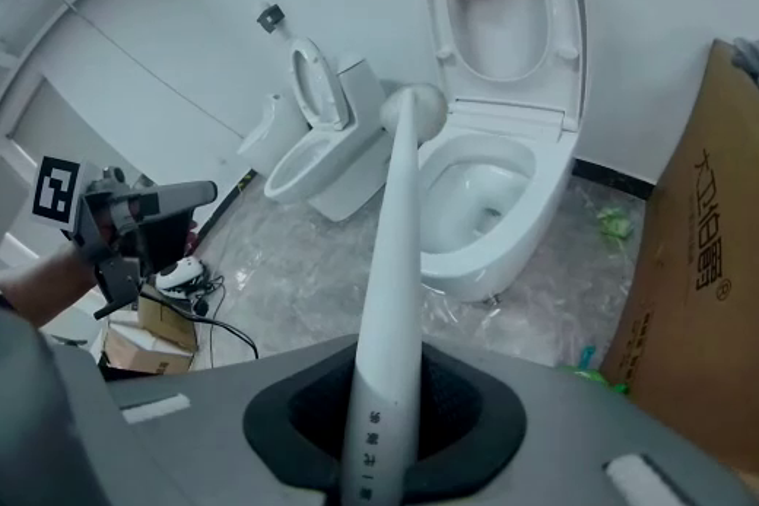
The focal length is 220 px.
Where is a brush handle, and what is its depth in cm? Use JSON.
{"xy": [387, 312], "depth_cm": 8.4}
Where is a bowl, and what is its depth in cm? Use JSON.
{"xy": [486, 210], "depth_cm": 70.9}
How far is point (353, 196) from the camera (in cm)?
115.1
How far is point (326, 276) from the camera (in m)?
1.04
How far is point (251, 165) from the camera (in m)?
1.66
